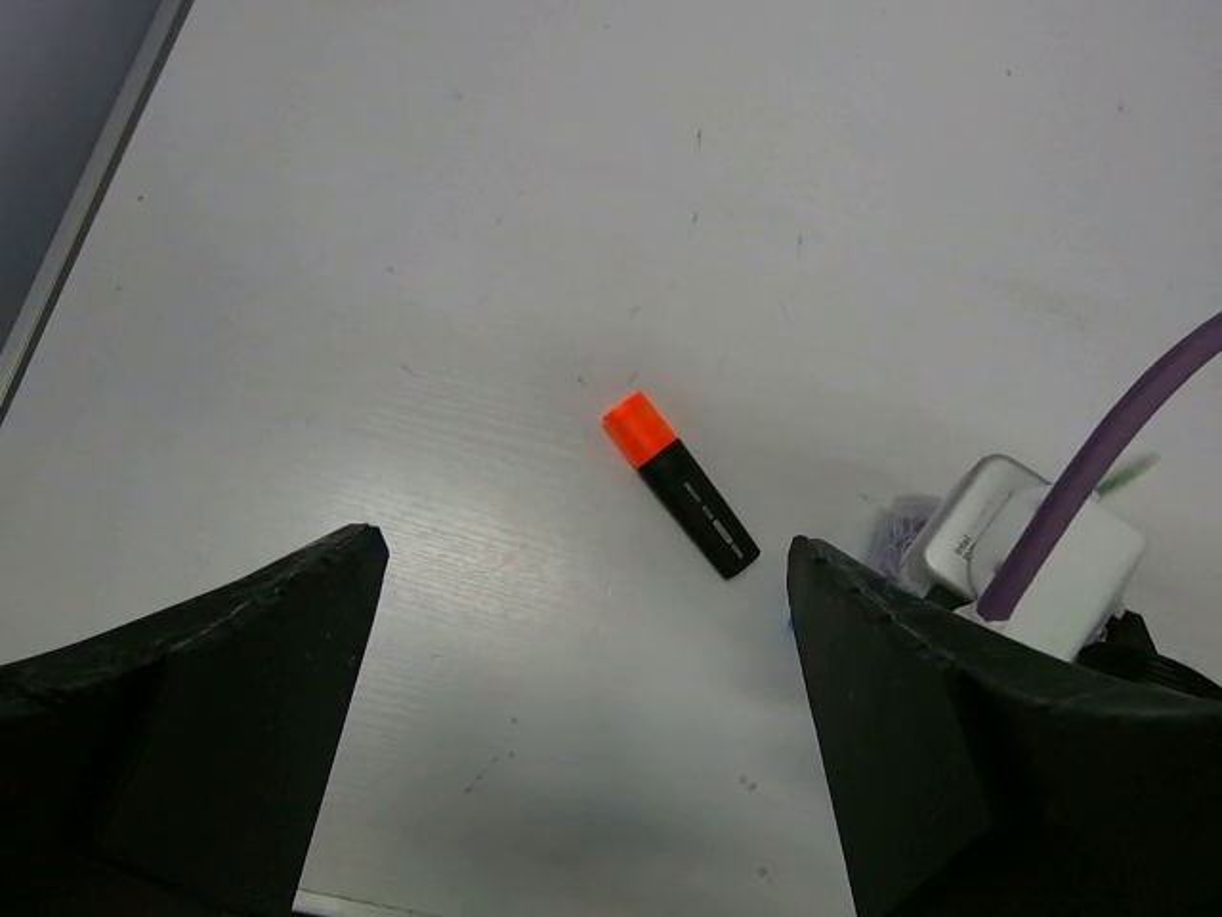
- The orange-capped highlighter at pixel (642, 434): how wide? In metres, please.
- I'd estimate 0.025 metres.
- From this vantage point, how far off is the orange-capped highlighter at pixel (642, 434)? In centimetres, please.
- 37.7 centimetres.
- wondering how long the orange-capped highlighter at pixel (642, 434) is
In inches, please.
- About 4.0 inches.
